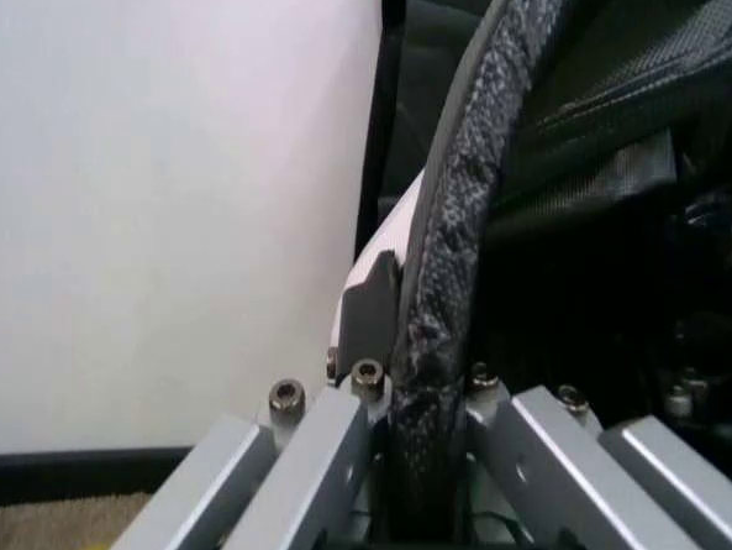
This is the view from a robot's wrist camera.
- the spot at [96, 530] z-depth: 429 mm
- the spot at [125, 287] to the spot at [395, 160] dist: 274 mm
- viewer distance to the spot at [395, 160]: 359 mm
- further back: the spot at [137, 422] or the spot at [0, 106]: The spot at [137, 422]
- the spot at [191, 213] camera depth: 376 mm
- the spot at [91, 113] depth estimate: 330 mm
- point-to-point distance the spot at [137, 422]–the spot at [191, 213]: 196 mm
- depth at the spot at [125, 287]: 384 mm
